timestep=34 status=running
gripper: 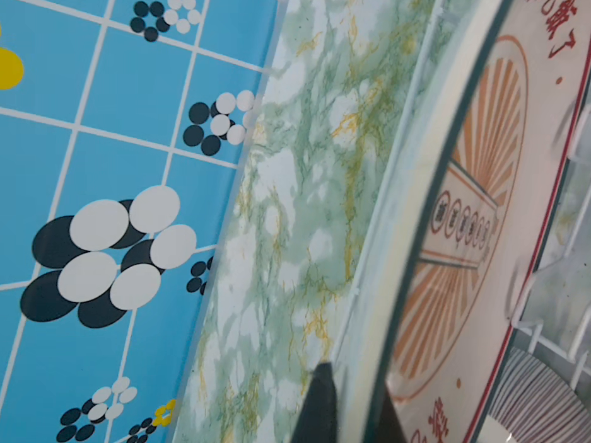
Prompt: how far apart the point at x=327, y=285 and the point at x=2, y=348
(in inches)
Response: Around 13.2 inches

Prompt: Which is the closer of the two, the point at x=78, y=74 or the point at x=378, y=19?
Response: The point at x=378, y=19

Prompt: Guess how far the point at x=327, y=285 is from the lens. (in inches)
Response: Around 16.2 inches

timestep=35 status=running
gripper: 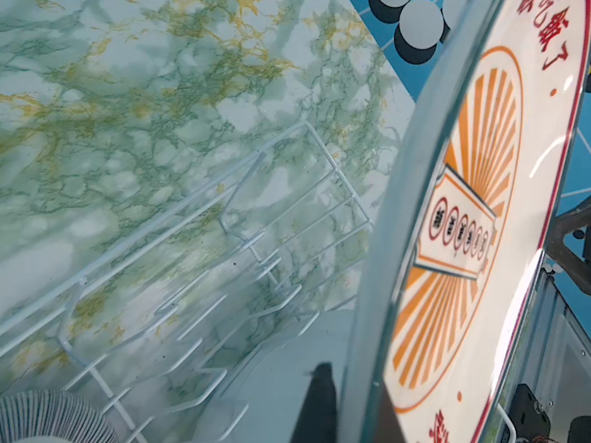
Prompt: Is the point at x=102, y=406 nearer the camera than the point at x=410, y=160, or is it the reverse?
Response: The point at x=410, y=160

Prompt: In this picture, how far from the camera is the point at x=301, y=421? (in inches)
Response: Around 3.2 inches

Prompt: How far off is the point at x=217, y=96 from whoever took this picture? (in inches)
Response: Around 17.9 inches

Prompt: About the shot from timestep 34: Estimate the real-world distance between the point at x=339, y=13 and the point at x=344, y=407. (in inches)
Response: Around 15.1 inches

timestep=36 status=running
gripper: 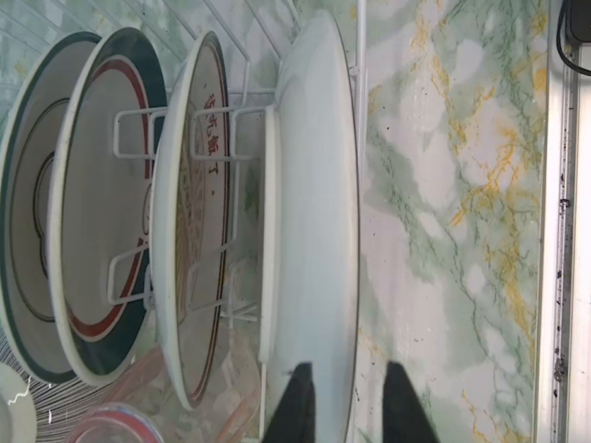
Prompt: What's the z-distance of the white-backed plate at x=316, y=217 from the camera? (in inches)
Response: Around 5.4 inches

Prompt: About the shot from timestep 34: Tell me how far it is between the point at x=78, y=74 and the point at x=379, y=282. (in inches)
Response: Around 16.8 inches

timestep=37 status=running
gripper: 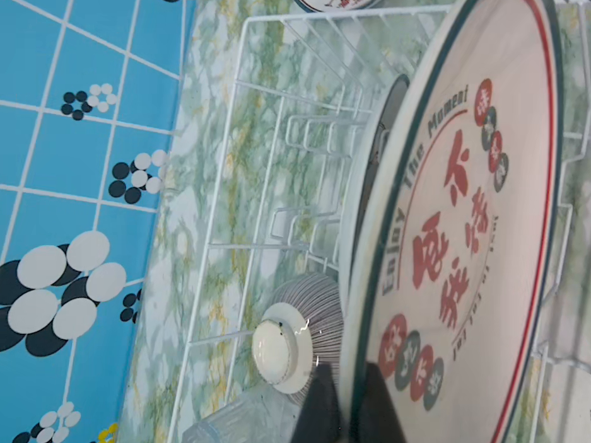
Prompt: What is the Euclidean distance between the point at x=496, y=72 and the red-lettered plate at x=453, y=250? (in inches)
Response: Around 2.4 inches

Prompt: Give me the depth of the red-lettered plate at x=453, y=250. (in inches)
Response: Around 5.8 inches

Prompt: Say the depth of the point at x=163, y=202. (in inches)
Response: Around 26.5 inches

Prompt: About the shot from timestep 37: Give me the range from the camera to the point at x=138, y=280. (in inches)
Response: Around 29.3 inches

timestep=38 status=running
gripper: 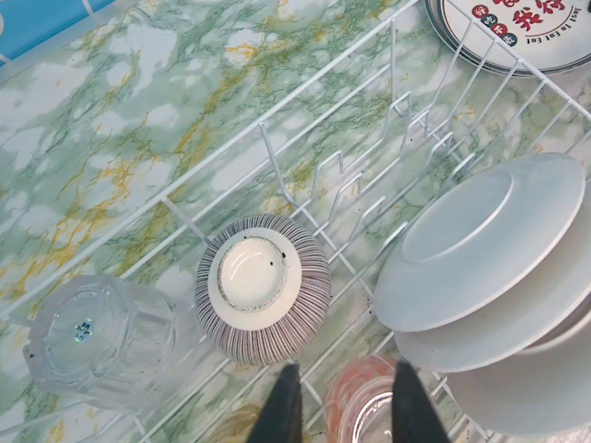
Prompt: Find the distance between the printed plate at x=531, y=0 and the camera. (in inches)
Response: Around 17.3 inches

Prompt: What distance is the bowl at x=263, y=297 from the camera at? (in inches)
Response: Around 12.5 inches

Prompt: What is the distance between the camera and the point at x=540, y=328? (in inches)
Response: Around 8.9 inches

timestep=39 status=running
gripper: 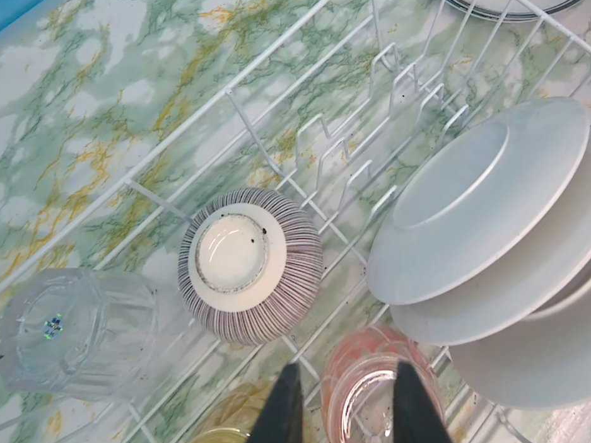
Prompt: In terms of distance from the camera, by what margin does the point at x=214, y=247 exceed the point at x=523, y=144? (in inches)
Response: Around 2.9 inches

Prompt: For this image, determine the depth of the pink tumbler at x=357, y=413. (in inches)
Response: Around 9.6 inches

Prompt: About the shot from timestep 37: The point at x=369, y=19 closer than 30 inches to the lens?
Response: Yes

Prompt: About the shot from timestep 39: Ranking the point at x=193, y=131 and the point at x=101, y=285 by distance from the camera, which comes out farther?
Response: The point at x=193, y=131

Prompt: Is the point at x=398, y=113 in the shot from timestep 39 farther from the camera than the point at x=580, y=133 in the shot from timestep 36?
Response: Yes

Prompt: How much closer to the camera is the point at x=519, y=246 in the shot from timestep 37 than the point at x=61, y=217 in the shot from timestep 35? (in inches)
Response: 6.2 inches

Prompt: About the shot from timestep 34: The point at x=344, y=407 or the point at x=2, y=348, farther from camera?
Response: The point at x=2, y=348

